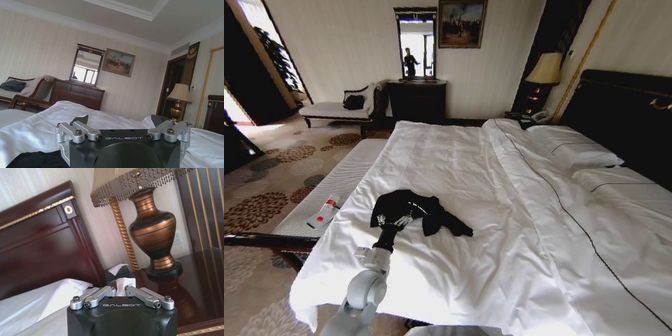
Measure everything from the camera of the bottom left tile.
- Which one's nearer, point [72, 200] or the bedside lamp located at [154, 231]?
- The closer one is the bedside lamp located at [154, 231].
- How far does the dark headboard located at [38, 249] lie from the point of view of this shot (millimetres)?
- That's 843 mm.
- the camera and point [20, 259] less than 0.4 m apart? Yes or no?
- No.
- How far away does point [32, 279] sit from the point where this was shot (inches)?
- It's roughly 35.7 in from the lens.
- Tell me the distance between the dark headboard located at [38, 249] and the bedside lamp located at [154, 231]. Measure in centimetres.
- About 68.5 cm.
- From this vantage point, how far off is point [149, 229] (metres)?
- 0.575 m, roughly.
